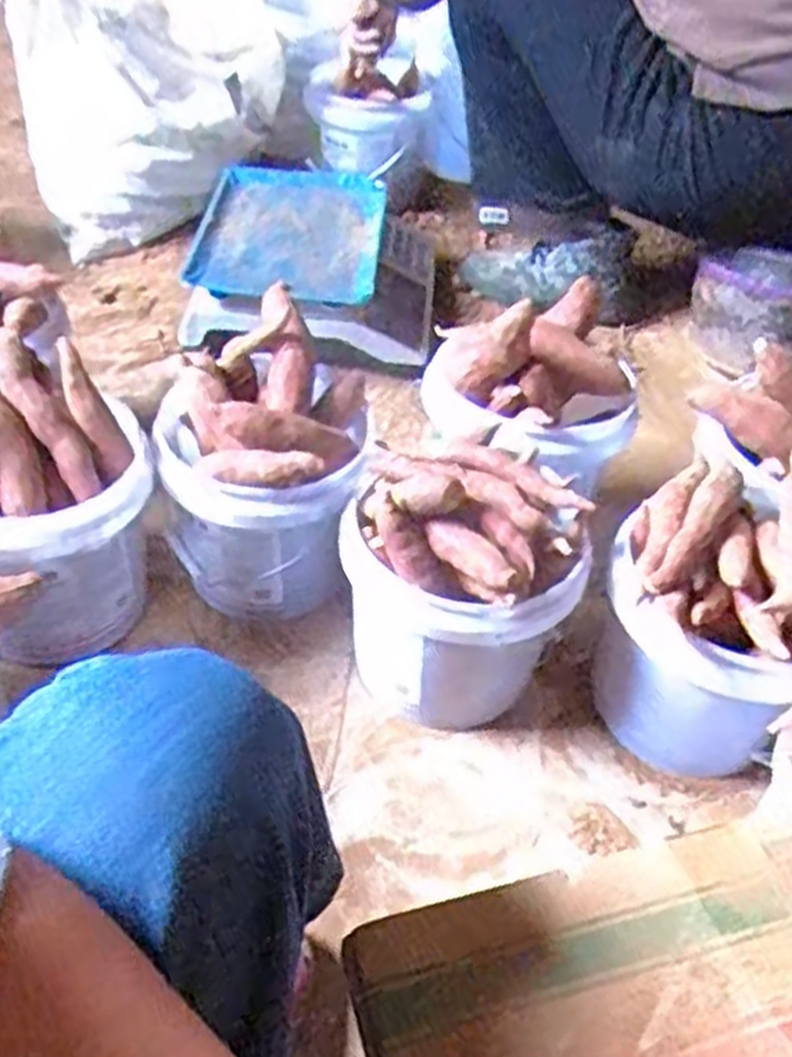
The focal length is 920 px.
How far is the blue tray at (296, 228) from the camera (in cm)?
121.0
